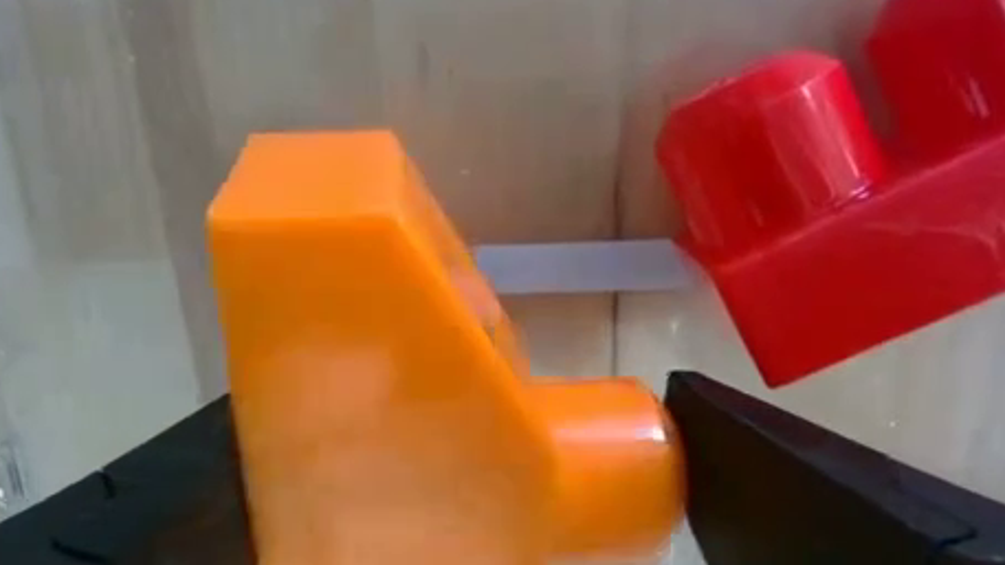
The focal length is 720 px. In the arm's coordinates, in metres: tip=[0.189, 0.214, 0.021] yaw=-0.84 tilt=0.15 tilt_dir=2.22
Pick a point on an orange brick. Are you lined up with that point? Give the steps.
Orange brick: at (359, 385)
Where the gripper would land: (494, 416)
Gap right in the picture ~ -0.014 m
Gap up in the picture ~ 0.019 m
Picture right, in the arm's axes = (cos(yaw), sin(yaw)) = (cos(-0.84), sin(-0.84)) = (0.667, -0.745)
Picture up, in the arm's axes = (-sin(yaw), cos(yaw)) = (0.745, 0.667)
Move = gap right * picture right + gap up * picture up = -0.014 * (0.667, -0.745) + 0.019 * (0.745, 0.667) = (0.005, 0.023) m
New position = tip + move = (0.189, 0.214) + (0.005, 0.023) = (0.194, 0.237) m
Length of the move = sqrt(0.005**2 + 0.023**2) = 0.024 m
Lined up (within 0.02 m)? 0.024 >= 0.02, so no
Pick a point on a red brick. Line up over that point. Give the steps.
Red brick: at (911, 143)
Where the gripper would land: (494, 416)
Gap right in the picture ~ 0.054 m
Gap up in the picture ~ 0.041 m
Picture right, in the arm's axes = (cos(yaw), sin(yaw)) = (cos(-0.84), sin(-0.84)) = (0.667, -0.745)
Picture up, in the arm's axes = (-sin(yaw), cos(yaw)) = (0.745, 0.667)
Move = gap right * picture right + gap up * picture up = 0.054 * (0.667, -0.745) + 0.041 * (0.745, 0.667) = (0.067, -0.013) m
New position = tip + move = (0.189, 0.214) + (0.067, -0.013) = (0.256, 0.201) m
Length of the move = sqrt(0.067**2 + (-0.013)**2) = 0.068 m
Already lined up (within 0.02 m)? 0.068 >= 0.02, so no
